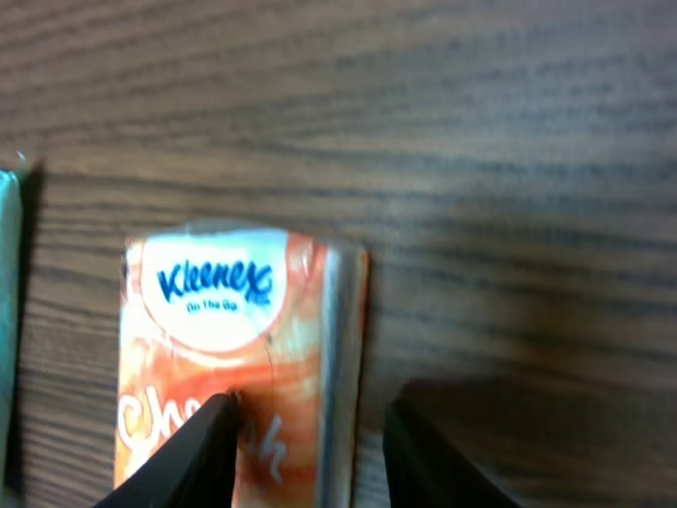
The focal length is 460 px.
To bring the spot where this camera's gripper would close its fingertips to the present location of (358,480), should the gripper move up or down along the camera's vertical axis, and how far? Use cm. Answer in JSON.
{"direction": "down", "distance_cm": 2.1}

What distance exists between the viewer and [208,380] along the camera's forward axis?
0.324ft

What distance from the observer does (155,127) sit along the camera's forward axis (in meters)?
0.13

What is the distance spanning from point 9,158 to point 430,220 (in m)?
0.14

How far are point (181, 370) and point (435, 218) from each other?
0.07m

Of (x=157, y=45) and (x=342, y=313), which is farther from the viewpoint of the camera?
(x=157, y=45)

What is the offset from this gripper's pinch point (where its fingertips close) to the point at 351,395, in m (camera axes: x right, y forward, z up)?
(0.008, 0.011, 0.002)

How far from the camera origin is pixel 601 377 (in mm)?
97

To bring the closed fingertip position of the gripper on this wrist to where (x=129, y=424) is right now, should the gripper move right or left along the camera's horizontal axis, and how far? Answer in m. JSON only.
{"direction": "left", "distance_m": 0.045}

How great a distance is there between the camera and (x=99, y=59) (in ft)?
0.44

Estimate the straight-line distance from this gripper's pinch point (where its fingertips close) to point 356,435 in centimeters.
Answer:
2.2

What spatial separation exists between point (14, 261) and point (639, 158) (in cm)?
17.1

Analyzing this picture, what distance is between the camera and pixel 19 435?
0.479 feet

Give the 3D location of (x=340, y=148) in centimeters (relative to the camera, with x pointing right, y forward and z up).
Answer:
(0.0, 11.3, 2.6)

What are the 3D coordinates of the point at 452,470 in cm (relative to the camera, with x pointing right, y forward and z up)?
(1.6, 6.4, -3.0)

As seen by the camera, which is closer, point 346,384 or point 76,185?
point 346,384

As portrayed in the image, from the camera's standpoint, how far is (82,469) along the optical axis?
0.14 m

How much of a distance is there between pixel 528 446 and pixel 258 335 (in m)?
0.06

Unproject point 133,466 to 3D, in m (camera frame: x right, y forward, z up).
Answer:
(-0.049, 0.105, -0.050)

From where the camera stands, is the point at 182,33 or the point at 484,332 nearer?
the point at 484,332

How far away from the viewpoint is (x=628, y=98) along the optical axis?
0.10 m

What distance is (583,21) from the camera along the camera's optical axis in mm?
97

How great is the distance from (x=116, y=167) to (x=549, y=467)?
0.447ft

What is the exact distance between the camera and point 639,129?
0.09 meters

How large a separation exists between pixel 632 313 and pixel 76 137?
0.507 feet
